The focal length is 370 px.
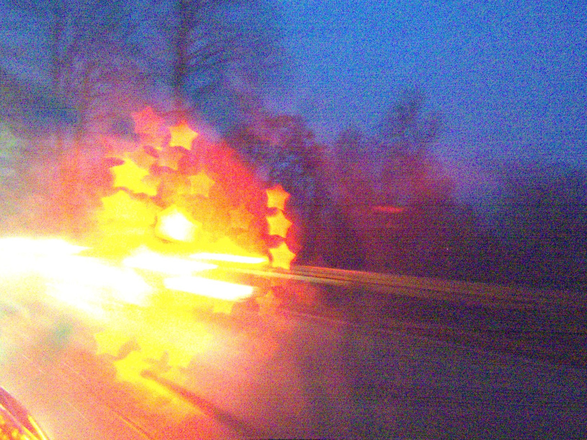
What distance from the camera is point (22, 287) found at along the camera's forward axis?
30.5ft

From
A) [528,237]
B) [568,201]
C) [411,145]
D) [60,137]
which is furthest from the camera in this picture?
[411,145]

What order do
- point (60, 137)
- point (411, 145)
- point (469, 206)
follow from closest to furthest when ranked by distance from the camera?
point (60, 137) → point (411, 145) → point (469, 206)

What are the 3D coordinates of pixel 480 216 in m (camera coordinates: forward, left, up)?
(58.92, -30.35, 0.58)

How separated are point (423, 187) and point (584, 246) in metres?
22.0

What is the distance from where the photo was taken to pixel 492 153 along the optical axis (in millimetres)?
26574

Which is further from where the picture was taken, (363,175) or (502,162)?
(363,175)

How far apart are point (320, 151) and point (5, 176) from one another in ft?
120

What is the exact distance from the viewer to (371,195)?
45.8m

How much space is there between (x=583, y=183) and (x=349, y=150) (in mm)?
26415

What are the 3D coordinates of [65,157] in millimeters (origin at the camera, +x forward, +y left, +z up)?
(24033, 14839, 3944)

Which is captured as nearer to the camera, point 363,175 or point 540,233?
point 540,233

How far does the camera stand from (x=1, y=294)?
8457 mm

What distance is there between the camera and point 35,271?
1313cm

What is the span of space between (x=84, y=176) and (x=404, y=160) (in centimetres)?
3139

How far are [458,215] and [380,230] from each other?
21.7 meters

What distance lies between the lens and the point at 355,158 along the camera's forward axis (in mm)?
48359

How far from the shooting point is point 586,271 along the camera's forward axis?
2425 centimetres

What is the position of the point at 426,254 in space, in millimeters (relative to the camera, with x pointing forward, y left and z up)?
(28955, -10573, -2640)

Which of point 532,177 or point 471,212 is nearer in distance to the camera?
point 532,177

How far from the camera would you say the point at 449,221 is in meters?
58.4

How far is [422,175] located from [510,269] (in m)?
17.9

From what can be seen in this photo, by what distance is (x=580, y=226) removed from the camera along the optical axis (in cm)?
2396
